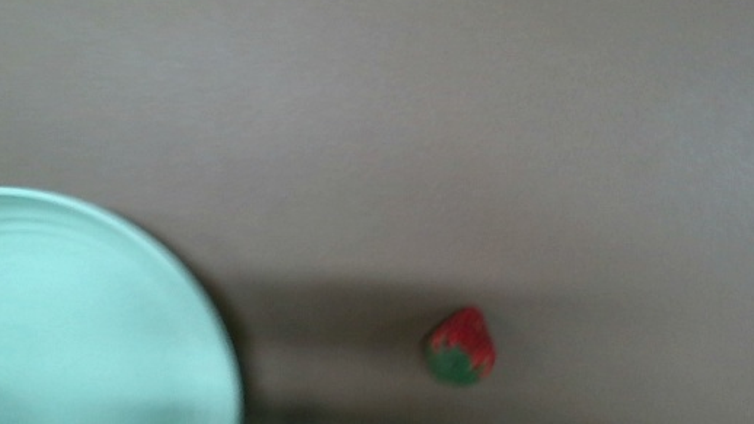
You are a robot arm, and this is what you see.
Does a 60 millimeters opening suffice to grasp the loose strawberry across its width? (Y/N)
Answer:
Y
Depth of the plate from the viewer? (in millimetres)
Answer:
258 millimeters
